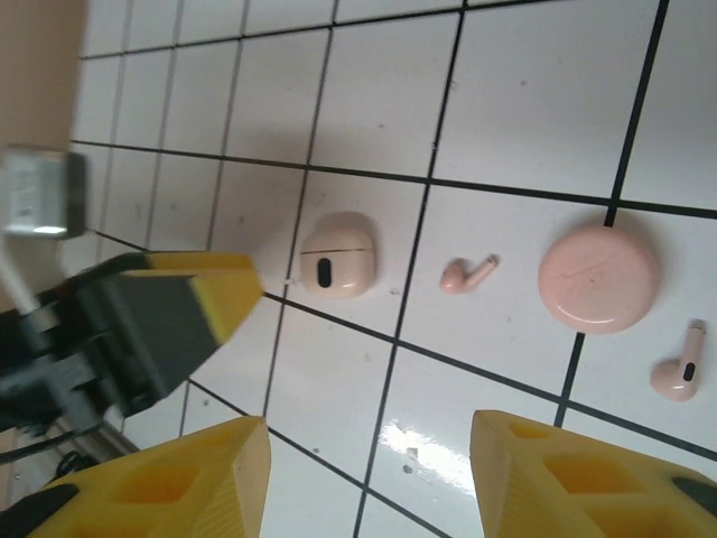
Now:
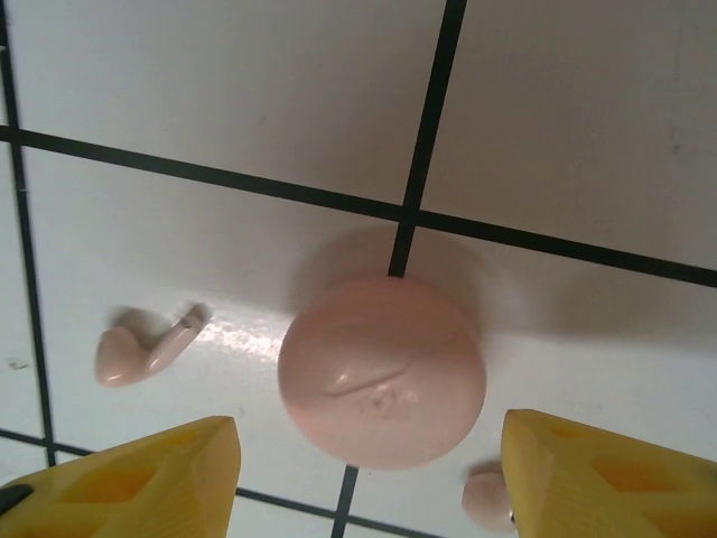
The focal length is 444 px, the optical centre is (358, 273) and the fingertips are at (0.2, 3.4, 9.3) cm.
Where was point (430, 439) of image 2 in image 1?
[622, 305]
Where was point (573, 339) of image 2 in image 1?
out of view
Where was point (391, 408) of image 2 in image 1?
[599, 283]
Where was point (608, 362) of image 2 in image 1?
out of view
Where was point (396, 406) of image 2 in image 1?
[602, 281]
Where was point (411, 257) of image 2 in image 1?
[616, 219]
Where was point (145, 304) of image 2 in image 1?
[467, 256]
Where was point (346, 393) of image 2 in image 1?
[574, 275]
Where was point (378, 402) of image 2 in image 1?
[592, 279]
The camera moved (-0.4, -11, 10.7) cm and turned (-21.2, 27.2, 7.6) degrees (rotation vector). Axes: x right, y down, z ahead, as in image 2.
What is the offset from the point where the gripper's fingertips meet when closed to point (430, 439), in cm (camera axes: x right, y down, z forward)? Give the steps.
In image 1: (622, 305)
Lens distortion: small
Corrected for the turn = (622, 305) rotated by (21.2, -27.2, -7.6) degrees = (382, 122)
Shift in y = 122 - 439 = -317 px
Pixels from centre = 122 - 273 = -151 px
Depth = (focal length × move down - pixels from centre × move ahead) / shift = (444 × (-11) - (-151) × 10.7) / (-317) = (-4884 - (-1615.7)) / (-317) = -3268.3 / (-317) = 10.3 cm
Right of the camera = (x - centre x) × depth / focal length = (430 - 358) × 10.3 / 444 = 1.7 cm
Down from the camera = (y - centre y) × depth / focal length = (439 - 273) × 10.3 / 444 = 3.9 cm
Offset = (right, down, depth) - fingertips = (1.7, 3.9, 10.3) - (0.2, 3.4, 9.3) = (1.5, 0.5, 1.0) cm
Would closing now pinch that exact spot? maybe
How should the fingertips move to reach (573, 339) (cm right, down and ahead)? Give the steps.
In image 1: out of view, so can't triangulate
Depth ≈ 10.9 cm
Right of the camera = (x - centre x) × depth / focal length = (573 - 358) × 10.9 / 444 = 5.3 cm
Down from the camera = (y - centre y) × depth / focal length = (339 - 273) × 10.9 / 444 = 1.6 cm
Offset = (right, down, depth) - fingertips = (5.3, 1.6, 10.9) - (0.2, 3.4, 9.3) = (5.1, -1.8, 1.6) cm
Would closing now pinch that exact spot? no
